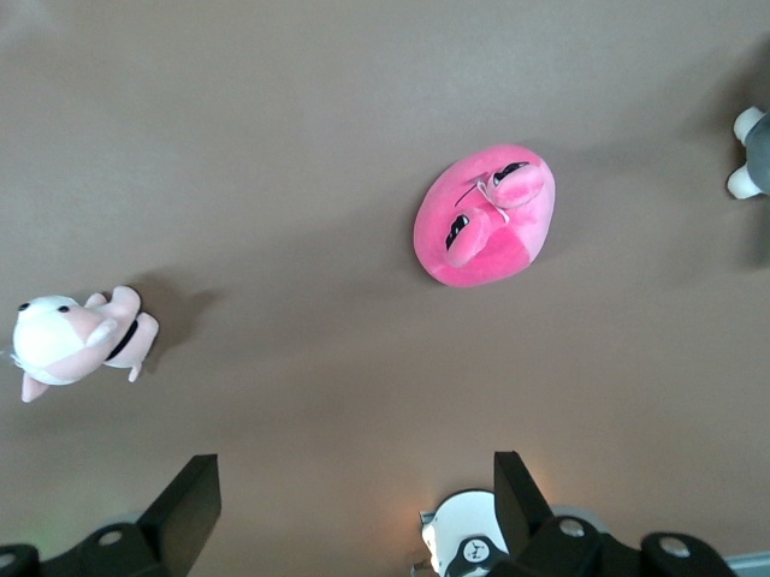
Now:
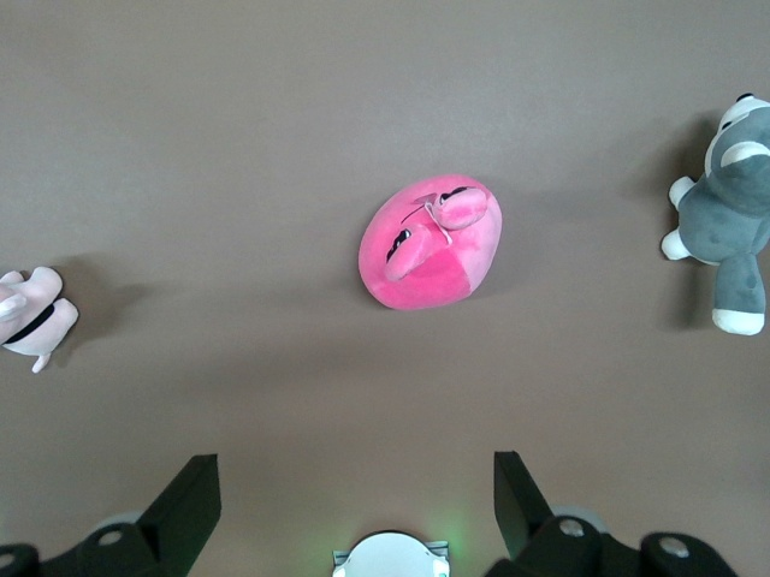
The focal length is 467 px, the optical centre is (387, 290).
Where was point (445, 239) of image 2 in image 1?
[502, 218]
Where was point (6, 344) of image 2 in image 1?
[106, 361]
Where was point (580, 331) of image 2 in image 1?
[644, 283]
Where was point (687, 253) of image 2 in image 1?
[757, 190]
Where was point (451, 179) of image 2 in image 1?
[500, 152]
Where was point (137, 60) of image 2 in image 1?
[172, 75]
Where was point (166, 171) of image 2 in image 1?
[216, 180]
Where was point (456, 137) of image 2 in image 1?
[498, 103]
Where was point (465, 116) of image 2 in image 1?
[504, 79]
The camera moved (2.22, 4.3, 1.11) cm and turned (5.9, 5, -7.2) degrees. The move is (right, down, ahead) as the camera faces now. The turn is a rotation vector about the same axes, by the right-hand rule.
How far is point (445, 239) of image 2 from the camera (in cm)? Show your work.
Match in image 1: (502, 218)
Lens distortion: small
Without the rotation = (502, 218) rotated by (-5.9, -5, 7.2) degrees = (464, 279)
Parallax in y = 279 - 239 = 40 px
Pixels from centre = 279 - 290 = -11 px
Depth = (focal length * move down - pixels from centre * move ahead) / parallax = (467 * 4.3 - (-11) * 1.11) / 40 = (2008.1 - (-12.21)) / 40 = 2020.31 / 40 = 50.5 cm
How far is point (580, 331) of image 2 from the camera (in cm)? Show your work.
Match in image 1: (644, 283)
Lens distortion: small
Without the rotation = (644, 283) rotated by (-5.9, -5, 7.2) degrees = (591, 359)
Parallax in y = 359 - 331 = 28 px
Pixels from centre = 359 - 290 = 69 px
Depth = (focal length * move down - pixels from centre * move ahead) / parallax = (467 * 4.3 - 69 * 1.11) / 28 = (2008.1 - 76.59) / 28 = 1931.51 / 28 = 69.0 cm
